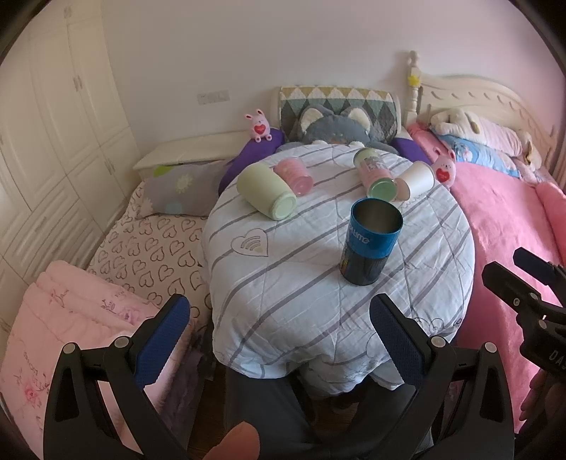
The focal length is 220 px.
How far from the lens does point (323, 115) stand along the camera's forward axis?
3.227 ft

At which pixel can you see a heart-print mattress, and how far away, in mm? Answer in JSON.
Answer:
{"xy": [149, 248], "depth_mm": 999}

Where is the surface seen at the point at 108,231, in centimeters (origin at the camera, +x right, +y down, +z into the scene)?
(-147.2, -0.8, 146.6)

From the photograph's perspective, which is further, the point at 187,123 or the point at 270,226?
the point at 187,123

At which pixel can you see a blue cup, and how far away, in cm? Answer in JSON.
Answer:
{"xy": [371, 242], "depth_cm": 22.9}

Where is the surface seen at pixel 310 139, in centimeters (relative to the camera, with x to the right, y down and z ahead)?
(16.3, -47.0, 102.4)

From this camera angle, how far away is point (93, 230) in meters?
1.311

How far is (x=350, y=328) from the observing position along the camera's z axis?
0.253 metres

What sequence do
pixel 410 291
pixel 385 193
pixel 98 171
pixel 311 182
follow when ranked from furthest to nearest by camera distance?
pixel 98 171 > pixel 311 182 > pixel 385 193 > pixel 410 291

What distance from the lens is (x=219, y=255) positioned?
0.362 meters

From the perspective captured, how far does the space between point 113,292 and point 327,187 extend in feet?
2.607

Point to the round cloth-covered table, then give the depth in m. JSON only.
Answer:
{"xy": [301, 283], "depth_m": 0.306}

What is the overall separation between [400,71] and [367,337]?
4.671 ft

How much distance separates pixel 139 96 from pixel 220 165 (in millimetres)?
1158

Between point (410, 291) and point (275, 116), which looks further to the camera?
point (275, 116)

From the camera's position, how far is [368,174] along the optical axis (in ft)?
1.302

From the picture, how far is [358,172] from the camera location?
0.447m

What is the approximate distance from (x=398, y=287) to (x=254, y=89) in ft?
4.631

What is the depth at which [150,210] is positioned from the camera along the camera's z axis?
3.798 feet

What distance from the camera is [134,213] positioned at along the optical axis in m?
1.226
